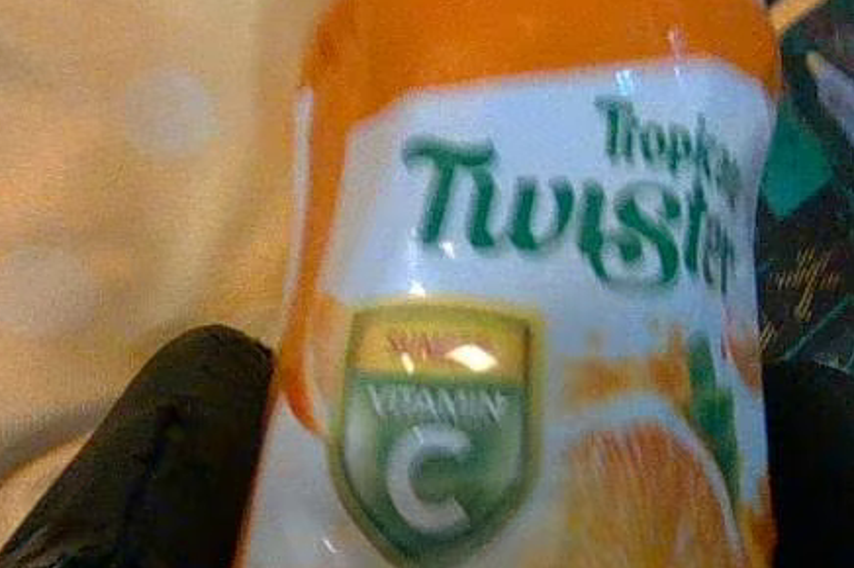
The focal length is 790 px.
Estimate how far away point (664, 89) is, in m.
0.069
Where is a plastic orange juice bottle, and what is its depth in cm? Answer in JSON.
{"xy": [537, 402], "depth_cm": 6.3}
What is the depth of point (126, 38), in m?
0.099
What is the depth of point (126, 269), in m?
0.095
